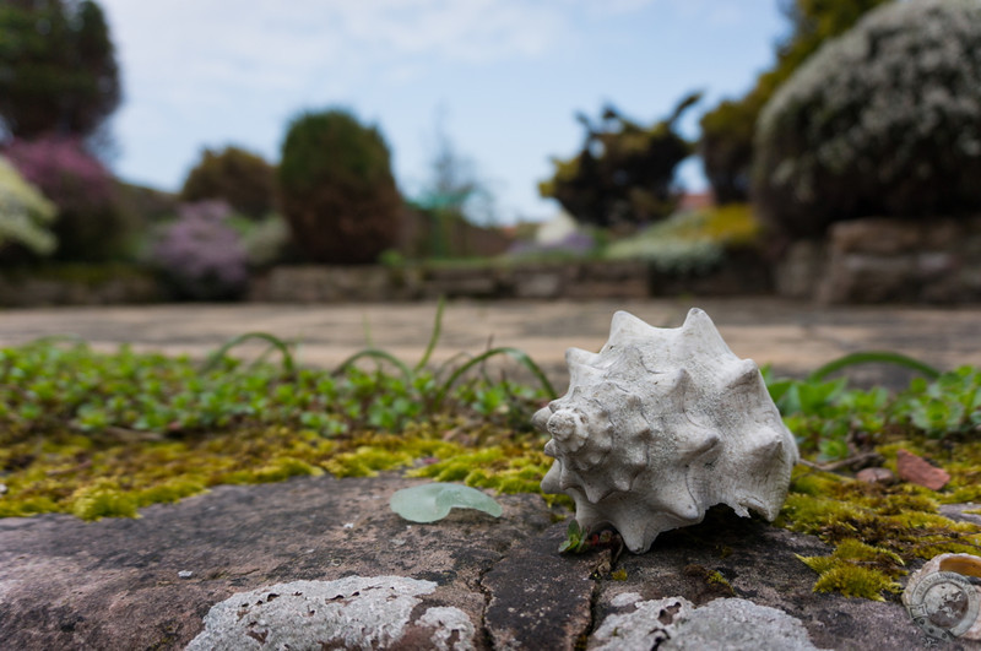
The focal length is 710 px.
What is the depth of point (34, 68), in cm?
447.8
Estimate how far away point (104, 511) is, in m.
0.733
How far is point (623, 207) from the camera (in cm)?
441.0
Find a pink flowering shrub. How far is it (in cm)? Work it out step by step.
Position in the image: (202, 253)
Endpoints: (183, 204), (222, 298)
Size in the image = √((222 − 183)² + (298 − 204)²) = 102 px
Actual size ≈ 59.9 cm
Depth = focal length × actual size ÷ size in the image = 710 × 59.9 ÷ 102 = 417.0 cm
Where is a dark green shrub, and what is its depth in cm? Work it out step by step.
Position in the image: (621, 171)
Endpoints: (562, 204), (699, 96)
Size in the image = √((699 − 562)² + (204 − 96)²) = 174 px
Actual size ≈ 106.4 cm
Depth = focal length × actual size ÷ size in the image = 710 × 106.4 ÷ 174 = 434.2 cm
